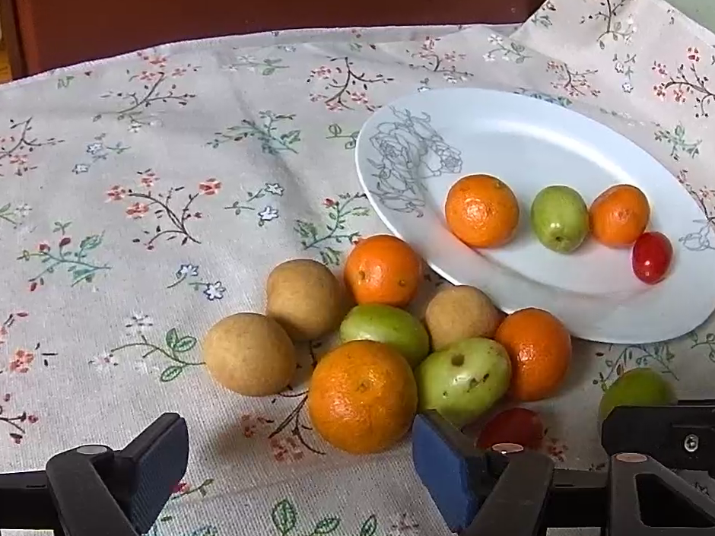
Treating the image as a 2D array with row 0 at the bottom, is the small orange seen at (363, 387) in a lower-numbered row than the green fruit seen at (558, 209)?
Yes.
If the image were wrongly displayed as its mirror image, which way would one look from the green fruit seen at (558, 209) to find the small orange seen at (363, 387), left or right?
Right.
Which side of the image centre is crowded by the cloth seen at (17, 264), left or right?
Left.
